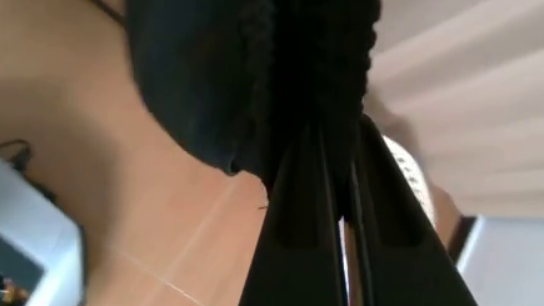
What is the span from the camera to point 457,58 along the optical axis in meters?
0.994

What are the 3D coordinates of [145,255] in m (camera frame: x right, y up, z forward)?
(-0.348, -0.285, 1.173)

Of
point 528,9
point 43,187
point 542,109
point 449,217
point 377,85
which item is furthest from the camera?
point 449,217

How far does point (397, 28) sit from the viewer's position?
1029mm

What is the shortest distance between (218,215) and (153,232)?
19.1 cm

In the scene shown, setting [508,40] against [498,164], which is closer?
[508,40]

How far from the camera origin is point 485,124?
1131 mm

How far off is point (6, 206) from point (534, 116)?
4.001ft

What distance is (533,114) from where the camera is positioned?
0.979 meters

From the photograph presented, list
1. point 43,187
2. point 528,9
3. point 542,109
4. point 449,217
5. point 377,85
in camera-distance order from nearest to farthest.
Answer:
point 528,9 < point 542,109 < point 43,187 < point 377,85 < point 449,217

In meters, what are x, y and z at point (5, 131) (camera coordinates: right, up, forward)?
(-0.679, 0.056, 1.088)

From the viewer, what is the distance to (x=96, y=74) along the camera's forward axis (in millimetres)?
1183

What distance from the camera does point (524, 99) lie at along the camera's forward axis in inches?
37.72

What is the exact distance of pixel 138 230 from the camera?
1.174 meters

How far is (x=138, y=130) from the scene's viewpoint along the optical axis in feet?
3.949

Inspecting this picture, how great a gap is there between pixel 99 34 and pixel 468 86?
3.418 ft

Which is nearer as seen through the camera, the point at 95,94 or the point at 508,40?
the point at 508,40

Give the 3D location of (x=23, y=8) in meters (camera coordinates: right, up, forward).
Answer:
(-0.671, 0.394, 1.134)

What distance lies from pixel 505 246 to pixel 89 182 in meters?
1.328

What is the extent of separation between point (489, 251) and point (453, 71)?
0.725 meters

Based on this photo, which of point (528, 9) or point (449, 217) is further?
point (449, 217)

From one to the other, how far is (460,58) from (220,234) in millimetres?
838

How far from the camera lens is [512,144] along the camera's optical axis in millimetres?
1134
